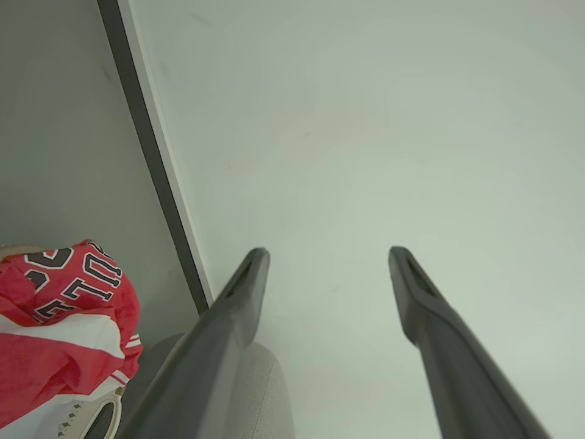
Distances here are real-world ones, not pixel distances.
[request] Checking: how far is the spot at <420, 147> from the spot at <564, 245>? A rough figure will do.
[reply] Around 42 centimetres.
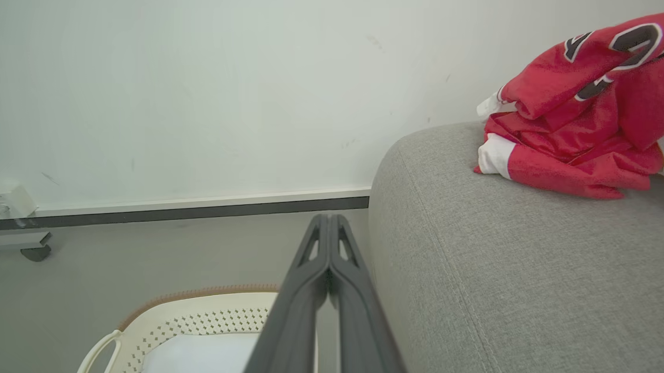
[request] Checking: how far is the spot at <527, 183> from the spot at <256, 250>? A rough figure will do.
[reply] Around 62 centimetres.
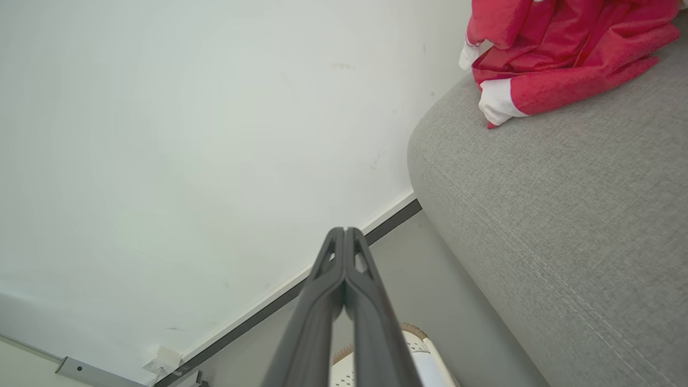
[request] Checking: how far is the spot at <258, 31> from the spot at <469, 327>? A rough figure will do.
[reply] Around 69 centimetres.
